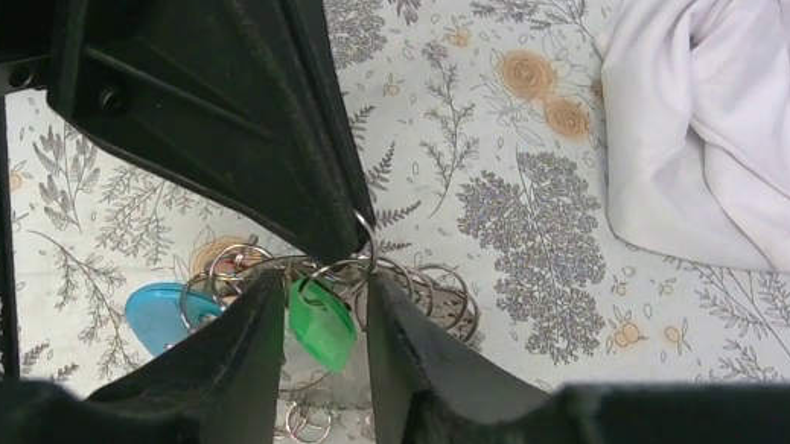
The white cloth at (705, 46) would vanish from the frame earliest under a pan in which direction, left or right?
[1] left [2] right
1
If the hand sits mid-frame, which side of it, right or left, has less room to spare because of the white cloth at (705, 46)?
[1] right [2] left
1
